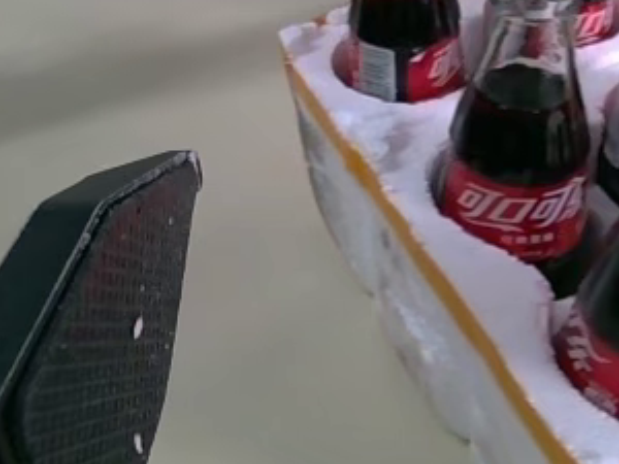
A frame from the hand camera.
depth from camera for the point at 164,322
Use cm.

approx. 9.1 centimetres

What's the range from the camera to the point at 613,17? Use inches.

approx. 13.2 inches

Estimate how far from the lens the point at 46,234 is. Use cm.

approx. 7.4 centimetres

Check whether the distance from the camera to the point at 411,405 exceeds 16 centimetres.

yes

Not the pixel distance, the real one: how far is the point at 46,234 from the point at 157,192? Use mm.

approx. 15 millimetres

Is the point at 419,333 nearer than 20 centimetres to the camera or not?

no

